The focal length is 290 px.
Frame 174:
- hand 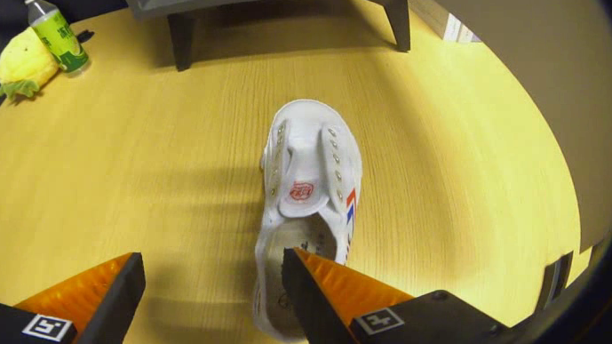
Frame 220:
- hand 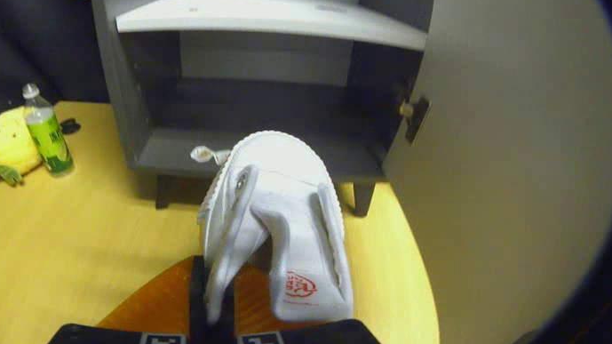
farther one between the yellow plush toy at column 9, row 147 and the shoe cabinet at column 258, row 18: The yellow plush toy.
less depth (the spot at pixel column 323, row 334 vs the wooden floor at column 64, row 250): The spot at pixel column 323, row 334.
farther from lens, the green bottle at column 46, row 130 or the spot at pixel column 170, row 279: The green bottle at column 46, row 130.
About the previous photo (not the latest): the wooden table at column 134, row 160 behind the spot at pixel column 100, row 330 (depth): 230 mm.
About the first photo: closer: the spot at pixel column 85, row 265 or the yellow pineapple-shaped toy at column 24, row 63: The spot at pixel column 85, row 265.
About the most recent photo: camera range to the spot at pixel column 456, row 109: 251 mm.
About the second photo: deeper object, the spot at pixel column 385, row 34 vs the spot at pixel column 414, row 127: The spot at pixel column 414, row 127.
